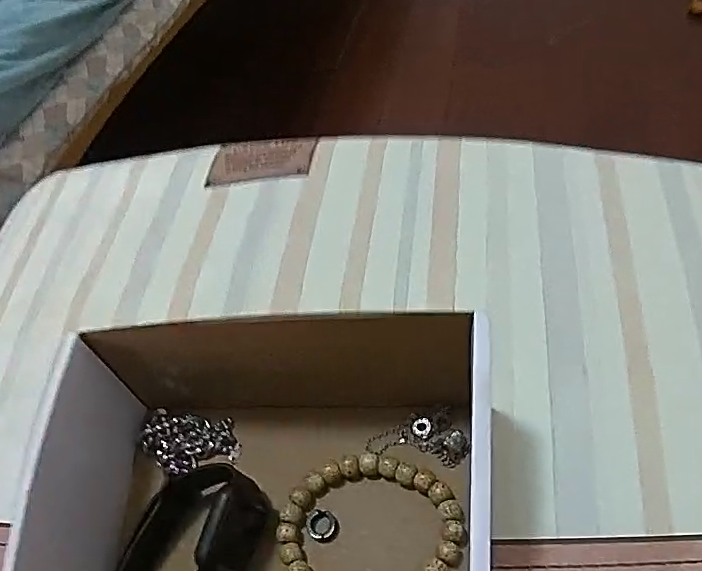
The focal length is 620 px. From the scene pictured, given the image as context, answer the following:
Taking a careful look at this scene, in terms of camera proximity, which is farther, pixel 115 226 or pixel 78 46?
pixel 78 46

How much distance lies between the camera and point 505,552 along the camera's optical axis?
22.7 centimetres

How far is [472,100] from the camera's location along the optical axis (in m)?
1.196

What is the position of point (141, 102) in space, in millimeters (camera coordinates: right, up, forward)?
(-540, 480, 1458)

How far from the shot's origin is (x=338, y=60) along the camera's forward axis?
138.4cm

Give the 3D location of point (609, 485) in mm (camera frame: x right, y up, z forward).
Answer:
(109, -83, 235)

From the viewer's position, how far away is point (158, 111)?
4.608 feet

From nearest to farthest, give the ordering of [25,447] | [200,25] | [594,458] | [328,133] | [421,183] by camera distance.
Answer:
[594,458], [25,447], [421,183], [328,133], [200,25]

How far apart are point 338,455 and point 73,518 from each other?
12.4 centimetres

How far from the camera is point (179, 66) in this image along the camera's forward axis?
5.048 feet

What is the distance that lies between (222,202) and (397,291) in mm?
147

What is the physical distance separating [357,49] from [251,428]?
128.7 centimetres

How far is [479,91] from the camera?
1.214 m

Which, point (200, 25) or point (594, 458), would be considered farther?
point (200, 25)

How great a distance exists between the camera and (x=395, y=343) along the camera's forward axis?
0.239 metres

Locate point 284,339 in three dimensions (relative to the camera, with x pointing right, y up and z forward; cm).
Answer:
(-2.6, -2.1, 24.6)

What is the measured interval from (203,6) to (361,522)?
191.4 cm

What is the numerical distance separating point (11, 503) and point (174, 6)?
0.707m

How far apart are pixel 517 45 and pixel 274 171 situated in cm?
111.1

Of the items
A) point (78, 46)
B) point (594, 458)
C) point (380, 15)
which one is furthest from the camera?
point (380, 15)

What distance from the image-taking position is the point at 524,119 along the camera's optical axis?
44.66 inches

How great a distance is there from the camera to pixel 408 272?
1.082ft

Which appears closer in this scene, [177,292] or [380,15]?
[177,292]
